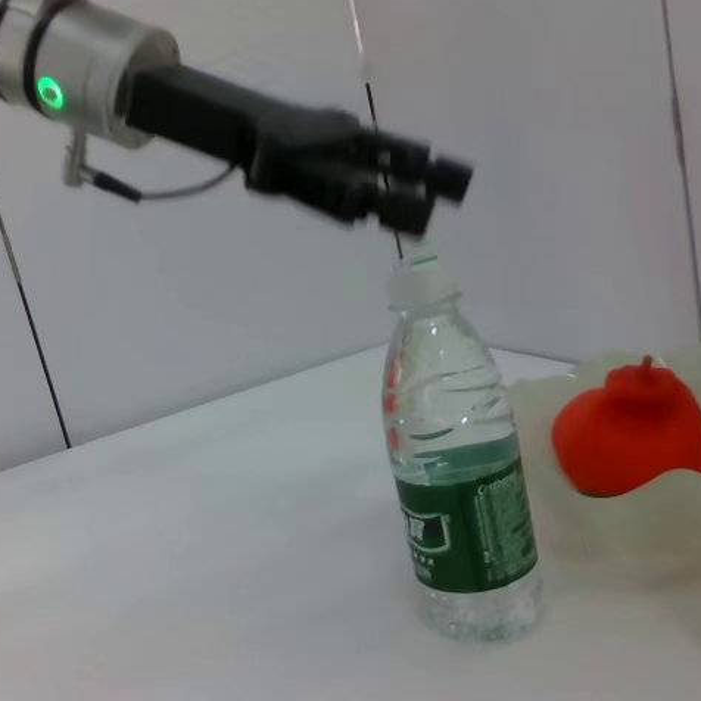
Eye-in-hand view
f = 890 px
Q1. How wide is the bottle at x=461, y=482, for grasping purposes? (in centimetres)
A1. About 5.9 cm, judging by the image.

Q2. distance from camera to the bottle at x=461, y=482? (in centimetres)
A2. It's about 39.6 cm away.

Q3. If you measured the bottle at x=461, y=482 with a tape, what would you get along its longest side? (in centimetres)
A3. Maybe 17.8 cm.

